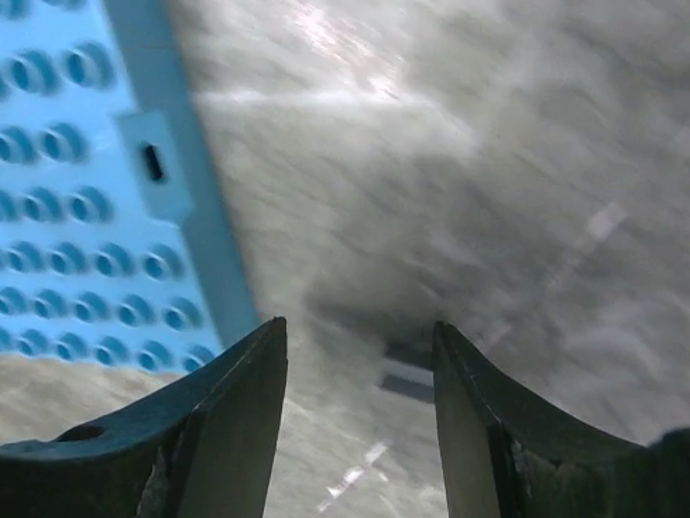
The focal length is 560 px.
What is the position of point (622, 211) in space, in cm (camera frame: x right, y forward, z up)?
(5.9, 11.5, 1.0)

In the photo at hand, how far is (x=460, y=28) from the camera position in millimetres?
109

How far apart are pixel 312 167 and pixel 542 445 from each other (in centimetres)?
8.9

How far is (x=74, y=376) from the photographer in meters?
0.222

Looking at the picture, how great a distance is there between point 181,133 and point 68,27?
0.031 metres

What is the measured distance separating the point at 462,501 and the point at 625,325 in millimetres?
64

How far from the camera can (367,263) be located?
0.477 ft

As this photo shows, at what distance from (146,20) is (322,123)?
1.70 inches

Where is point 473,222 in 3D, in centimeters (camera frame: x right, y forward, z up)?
(3.0, 12.9, 0.9)

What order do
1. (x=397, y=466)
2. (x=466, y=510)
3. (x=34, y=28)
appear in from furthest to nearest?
(x=397, y=466), (x=34, y=28), (x=466, y=510)

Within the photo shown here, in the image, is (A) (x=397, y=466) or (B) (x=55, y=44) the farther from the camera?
(A) (x=397, y=466)

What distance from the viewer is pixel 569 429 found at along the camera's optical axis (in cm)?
7.6

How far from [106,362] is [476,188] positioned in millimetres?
122

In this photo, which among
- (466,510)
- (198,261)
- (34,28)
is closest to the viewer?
(466,510)

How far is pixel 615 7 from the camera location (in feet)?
0.319

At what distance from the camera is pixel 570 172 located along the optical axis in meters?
0.115

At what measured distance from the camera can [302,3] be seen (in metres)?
0.117

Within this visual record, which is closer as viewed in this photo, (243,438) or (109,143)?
(243,438)

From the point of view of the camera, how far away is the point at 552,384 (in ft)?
0.474

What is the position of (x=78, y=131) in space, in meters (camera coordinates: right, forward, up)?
(-0.061, 0.131, 0.029)

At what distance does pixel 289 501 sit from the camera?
0.711 feet

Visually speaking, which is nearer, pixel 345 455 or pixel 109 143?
pixel 109 143

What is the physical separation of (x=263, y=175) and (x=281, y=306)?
4.1 cm
